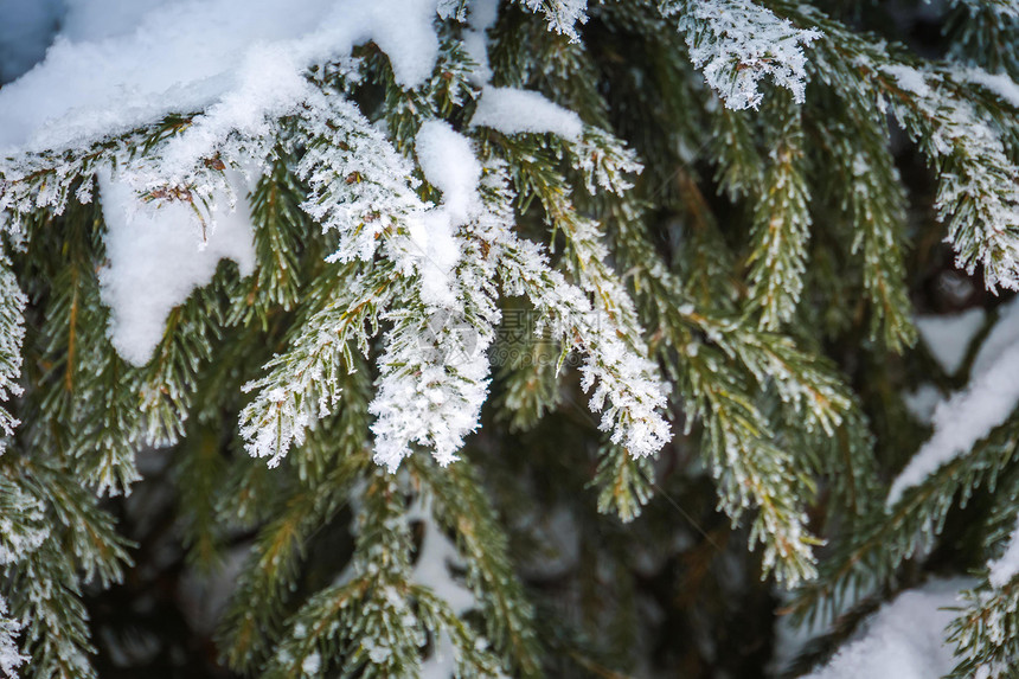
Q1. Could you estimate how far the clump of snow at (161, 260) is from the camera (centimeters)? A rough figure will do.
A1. It's roughly 43 cm from the lens.

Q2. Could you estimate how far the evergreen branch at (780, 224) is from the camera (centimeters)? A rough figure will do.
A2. It's roughly 45 cm from the lens.

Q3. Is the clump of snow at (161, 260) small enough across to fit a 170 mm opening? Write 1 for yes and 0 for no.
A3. 1

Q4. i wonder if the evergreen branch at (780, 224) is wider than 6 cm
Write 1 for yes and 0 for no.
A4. 0

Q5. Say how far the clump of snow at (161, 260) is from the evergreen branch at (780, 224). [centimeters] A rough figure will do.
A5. That's roughly 36 cm.

